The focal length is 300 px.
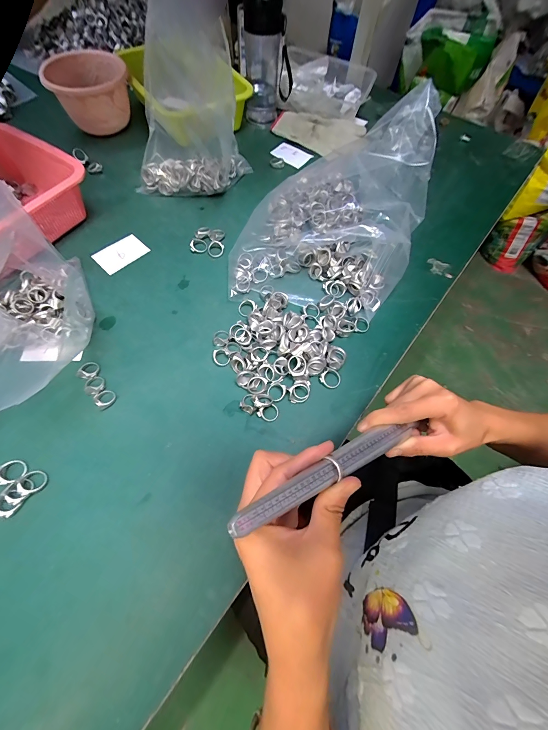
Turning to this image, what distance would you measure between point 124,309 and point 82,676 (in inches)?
15.47

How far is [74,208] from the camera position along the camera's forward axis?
0.476 m

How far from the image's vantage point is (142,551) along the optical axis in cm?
30.2

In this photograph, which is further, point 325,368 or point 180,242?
point 180,242

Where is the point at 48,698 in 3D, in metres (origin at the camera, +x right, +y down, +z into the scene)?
(-0.191, 0.283, 0.253)

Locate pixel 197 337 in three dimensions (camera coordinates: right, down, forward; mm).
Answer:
(-105, -37, 413)

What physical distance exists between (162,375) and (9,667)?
293 millimetres

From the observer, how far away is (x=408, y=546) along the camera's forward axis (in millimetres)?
235

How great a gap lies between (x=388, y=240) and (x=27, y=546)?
0.530 m

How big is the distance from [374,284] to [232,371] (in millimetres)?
252

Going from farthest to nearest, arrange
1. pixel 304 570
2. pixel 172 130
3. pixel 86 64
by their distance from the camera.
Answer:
1. pixel 86 64
2. pixel 172 130
3. pixel 304 570

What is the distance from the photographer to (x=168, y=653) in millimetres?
269

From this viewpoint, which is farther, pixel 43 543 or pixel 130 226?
pixel 130 226

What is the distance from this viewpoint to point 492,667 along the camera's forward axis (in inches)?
6.45

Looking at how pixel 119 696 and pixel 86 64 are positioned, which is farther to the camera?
pixel 86 64

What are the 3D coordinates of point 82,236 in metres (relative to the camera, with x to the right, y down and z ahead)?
(-0.314, -0.211, 0.490)

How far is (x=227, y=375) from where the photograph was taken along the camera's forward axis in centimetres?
38.8

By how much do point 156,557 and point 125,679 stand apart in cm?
9.0

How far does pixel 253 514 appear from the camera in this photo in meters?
0.158

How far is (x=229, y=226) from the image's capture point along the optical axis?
1.694ft

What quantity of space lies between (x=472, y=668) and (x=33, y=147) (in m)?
0.762

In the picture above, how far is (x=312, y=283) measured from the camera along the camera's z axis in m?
0.468

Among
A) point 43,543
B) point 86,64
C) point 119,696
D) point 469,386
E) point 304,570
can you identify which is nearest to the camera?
point 304,570
